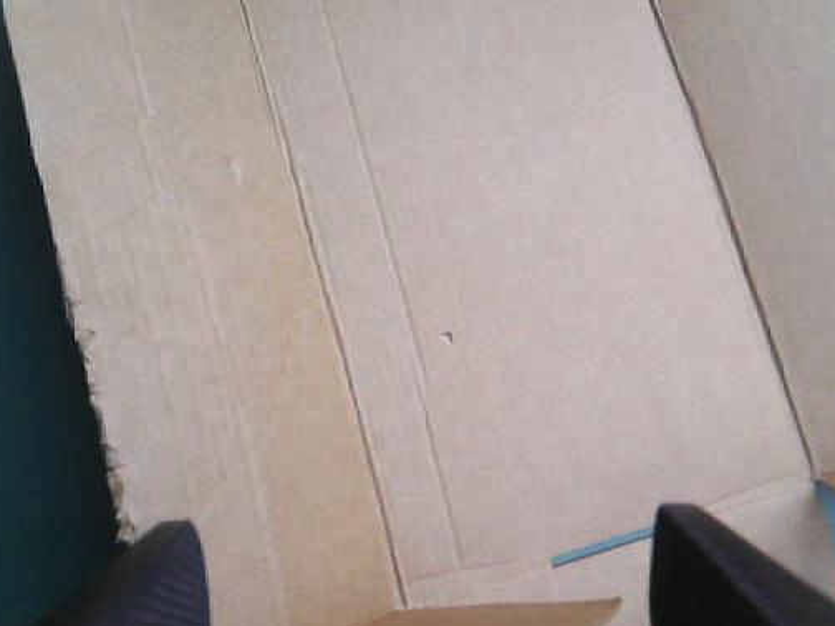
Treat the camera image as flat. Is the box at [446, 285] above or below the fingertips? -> above
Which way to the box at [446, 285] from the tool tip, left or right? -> right
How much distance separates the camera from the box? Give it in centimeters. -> about 33.0 centimeters
